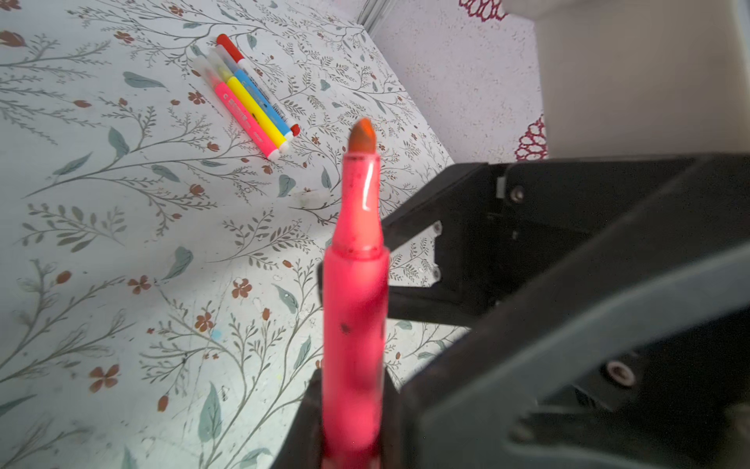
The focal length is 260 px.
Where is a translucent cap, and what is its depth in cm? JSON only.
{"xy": [215, 59], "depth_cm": 30.6}
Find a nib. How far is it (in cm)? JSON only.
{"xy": [363, 139], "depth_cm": 5.5}
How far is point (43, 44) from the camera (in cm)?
21.8
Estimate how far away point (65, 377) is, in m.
0.15
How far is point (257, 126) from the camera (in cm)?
29.4
